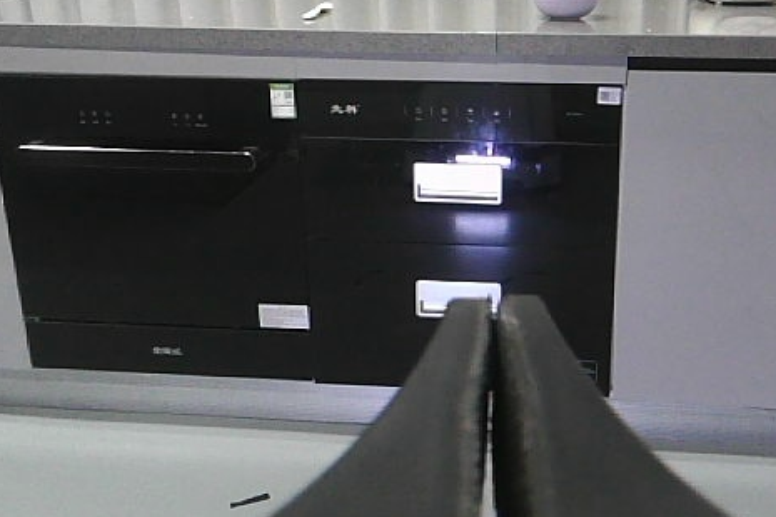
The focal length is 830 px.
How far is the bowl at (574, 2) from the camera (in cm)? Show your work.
True size: about 11.0 cm
Edge pixels: (536, 2), (596, 2)
Apparent size = 596 - 536 = 60 px
Distance from the camera = focal length * true size / apparent size = 830 * 11.0 / 60 = 152.2 cm
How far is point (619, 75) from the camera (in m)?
1.416
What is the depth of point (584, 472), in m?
0.076
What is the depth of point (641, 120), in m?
1.436
